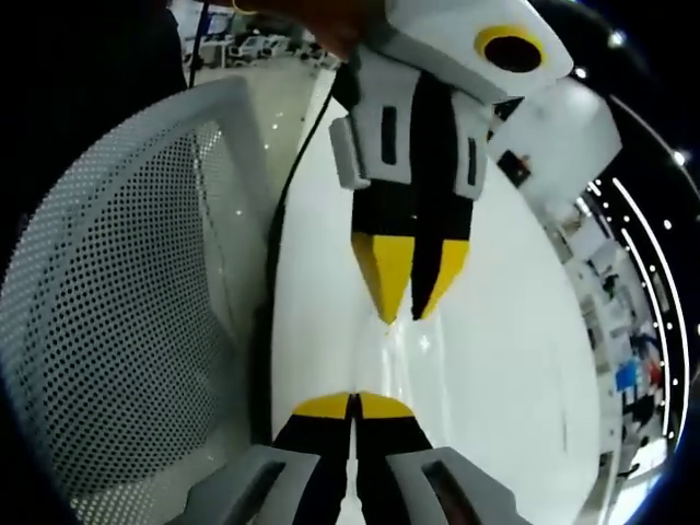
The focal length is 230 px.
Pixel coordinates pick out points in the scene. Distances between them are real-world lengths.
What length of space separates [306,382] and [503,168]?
2.514m

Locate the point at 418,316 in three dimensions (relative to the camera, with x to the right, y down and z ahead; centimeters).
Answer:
(3.6, 2.0, 12.0)

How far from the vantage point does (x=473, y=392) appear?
9.04 inches

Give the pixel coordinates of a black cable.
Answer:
(279, 220)

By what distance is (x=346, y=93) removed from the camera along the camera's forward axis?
7.6 centimetres

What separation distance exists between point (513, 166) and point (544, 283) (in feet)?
6.235

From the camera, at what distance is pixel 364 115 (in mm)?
74

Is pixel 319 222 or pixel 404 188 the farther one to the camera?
pixel 319 222

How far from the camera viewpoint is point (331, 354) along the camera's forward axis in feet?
0.638

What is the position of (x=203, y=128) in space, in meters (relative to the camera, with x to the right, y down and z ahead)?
(-0.117, -0.119, 0.127)

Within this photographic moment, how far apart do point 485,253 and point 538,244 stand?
1.735 ft

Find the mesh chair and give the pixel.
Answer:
[120,296]

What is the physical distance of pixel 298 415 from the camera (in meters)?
0.078

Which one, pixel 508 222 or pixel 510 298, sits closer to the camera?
pixel 510 298

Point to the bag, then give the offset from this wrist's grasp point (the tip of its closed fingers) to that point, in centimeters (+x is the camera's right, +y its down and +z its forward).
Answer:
[422,343], offset (6.6, 1.6, 10.9)

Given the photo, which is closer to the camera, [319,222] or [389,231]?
[389,231]

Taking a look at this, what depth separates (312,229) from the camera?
0.845 ft

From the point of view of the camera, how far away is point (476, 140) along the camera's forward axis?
9.1 centimetres

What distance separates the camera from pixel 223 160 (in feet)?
0.547

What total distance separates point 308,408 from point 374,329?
0.145m
